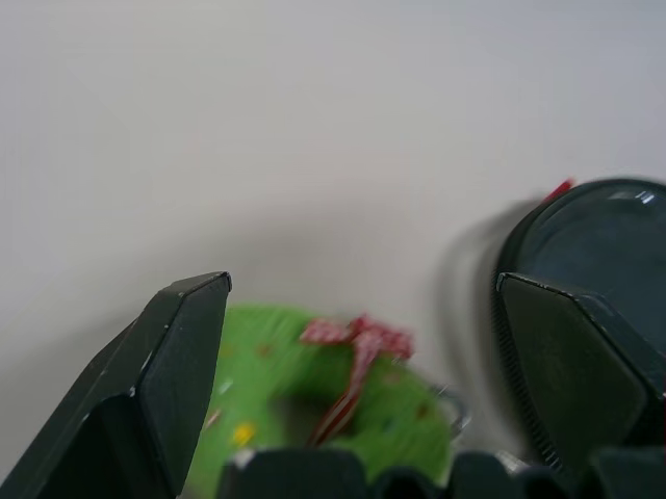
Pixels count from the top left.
### what is distance between the point at (322, 437) and the point at (531, 341)
Answer in cm.
approx 6.6 centimetres

### distance from camera to the point at (154, 308)? Answer in cm.
Roughly 7.3 centimetres from the viewpoint.

### Find the distance between the point at (514, 313) and the camera. Answer in cm.
I'd say 9.8 centimetres.

### From the camera, how far is the point at (322, 437)? Answer in cm.
It's roughly 11.9 centimetres from the lens.

